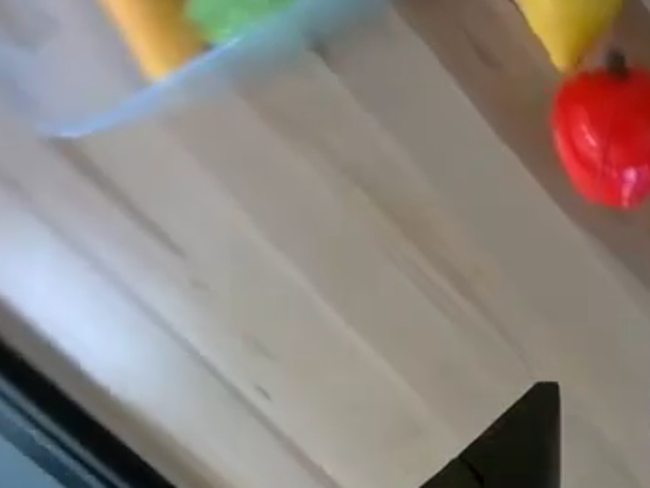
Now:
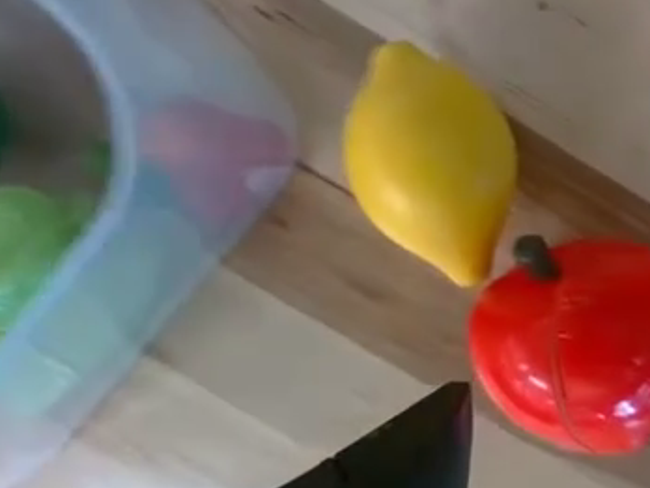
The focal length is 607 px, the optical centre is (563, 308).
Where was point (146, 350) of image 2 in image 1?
[314, 47]
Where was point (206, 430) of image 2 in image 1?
[335, 119]
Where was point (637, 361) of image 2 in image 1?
[649, 148]
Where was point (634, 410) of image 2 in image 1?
[633, 178]
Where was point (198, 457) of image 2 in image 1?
[323, 136]
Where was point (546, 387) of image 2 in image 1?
[595, 144]
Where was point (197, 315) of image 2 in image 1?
[359, 33]
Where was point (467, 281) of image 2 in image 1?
[563, 68]
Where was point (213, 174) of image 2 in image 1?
out of view
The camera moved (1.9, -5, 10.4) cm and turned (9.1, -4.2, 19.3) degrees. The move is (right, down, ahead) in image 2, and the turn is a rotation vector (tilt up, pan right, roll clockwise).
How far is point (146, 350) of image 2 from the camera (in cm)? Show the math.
Match in image 1: (314, 47)
Lens distortion: small
With the camera's turn undone = (314, 47) rotated by (-9.1, 4.2, -19.3) degrees = (322, 240)
Shift in x = 322 - 146 = 176 px
Pixels from centre = 322 - 563 = -241 px
Depth = (focal length × move right - pixels from centre × move ahead) / shift = (607 × 1.9 - (-241) × 10.4) / 176 = (1153.3 - (-2506.4)) / 176 = 3659.7 / 176 = 20.8 cm
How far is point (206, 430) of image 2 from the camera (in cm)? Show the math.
Match in image 1: (335, 119)
Lens distortion: small
With the camera's turn undone = (335, 119) rotated by (-9.1, 4.2, -19.3) degrees = (358, 296)
Shift in x = 358 - 206 = 152 px
Pixels from centre = 358 - 563 = -205 px
Depth = (focal length × move right - pixels from centre × move ahead) / shift = (607 × 1.9 - (-205) × 10.4) / 152 = (1153.3 - (-2132)) / 152 = 3285.3 / 152 = 21.6 cm
